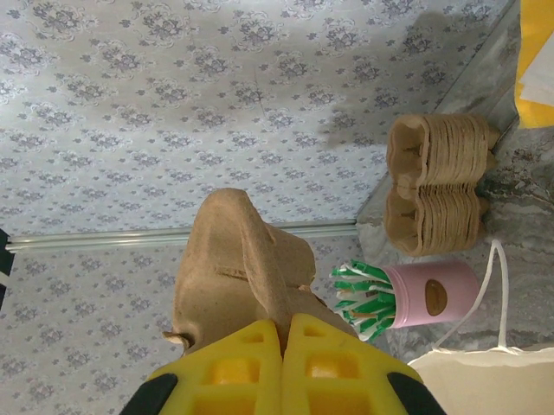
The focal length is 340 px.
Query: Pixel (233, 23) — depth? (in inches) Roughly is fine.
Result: About 18 in from the camera.
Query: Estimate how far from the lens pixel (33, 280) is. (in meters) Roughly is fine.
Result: 0.85 m, roughly.
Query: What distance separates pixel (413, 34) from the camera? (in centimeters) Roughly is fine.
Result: That's 52 cm.
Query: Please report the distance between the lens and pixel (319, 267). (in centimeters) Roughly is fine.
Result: About 99 cm from the camera.
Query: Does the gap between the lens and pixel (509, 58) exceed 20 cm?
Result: Yes
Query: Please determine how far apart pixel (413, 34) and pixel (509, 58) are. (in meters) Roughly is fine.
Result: approx 0.14 m
